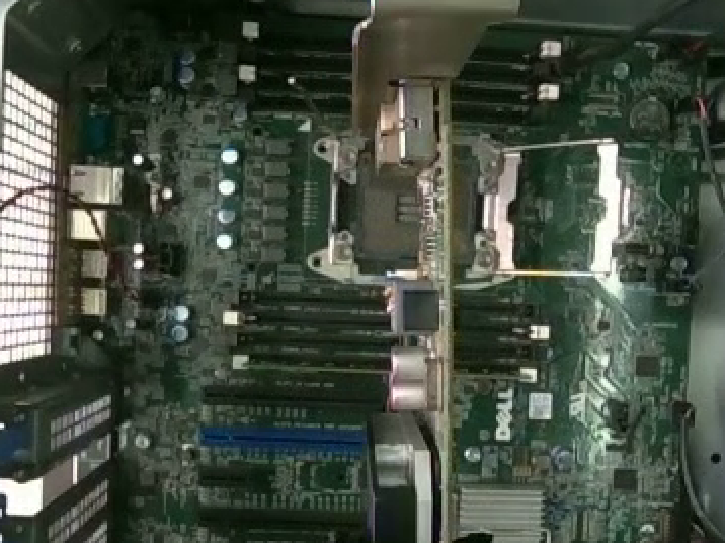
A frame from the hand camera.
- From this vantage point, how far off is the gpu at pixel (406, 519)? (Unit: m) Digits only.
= 0.139
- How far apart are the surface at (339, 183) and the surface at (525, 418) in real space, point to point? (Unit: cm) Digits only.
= 15.0
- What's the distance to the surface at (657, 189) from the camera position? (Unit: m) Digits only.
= 0.401
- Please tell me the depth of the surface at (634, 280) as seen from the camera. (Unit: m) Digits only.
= 0.399
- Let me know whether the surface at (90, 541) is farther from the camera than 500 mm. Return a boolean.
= false
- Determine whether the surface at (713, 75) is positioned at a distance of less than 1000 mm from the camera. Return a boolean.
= true
